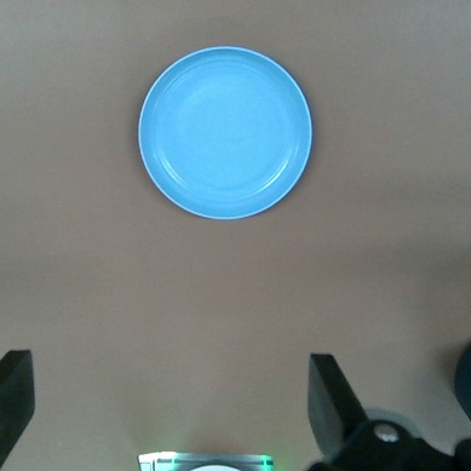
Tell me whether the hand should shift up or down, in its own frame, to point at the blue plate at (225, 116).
Up.
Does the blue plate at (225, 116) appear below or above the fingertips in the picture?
Above.
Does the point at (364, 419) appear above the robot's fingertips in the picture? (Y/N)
N.
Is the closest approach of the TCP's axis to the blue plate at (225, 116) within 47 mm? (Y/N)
N.
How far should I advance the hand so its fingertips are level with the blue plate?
About 403 mm.
